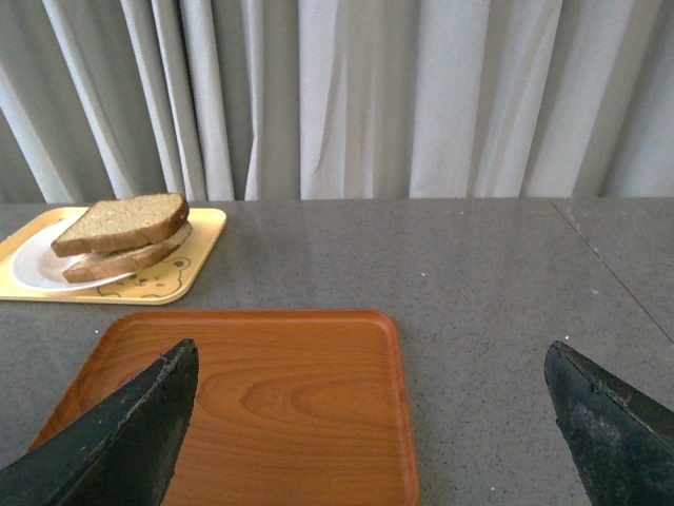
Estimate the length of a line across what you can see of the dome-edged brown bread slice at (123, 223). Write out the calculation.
Actual size ≈ 14.8 cm
Opposite edges: (64, 232), (188, 215)
Apparent size = √((188 − 64)² + (232 − 215)²) = 125 px
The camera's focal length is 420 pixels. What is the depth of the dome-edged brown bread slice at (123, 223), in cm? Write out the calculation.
Depth = focal length × actual size / apparent size = 420 × 14.8 / 125 = 49.7 cm
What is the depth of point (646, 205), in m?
0.68
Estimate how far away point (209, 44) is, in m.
0.57
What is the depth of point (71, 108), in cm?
65.8
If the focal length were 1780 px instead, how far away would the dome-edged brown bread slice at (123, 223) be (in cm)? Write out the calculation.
Depth = focal length × actual size / apparent size = 1780 × 14.8 / 125 = 210.8 cm
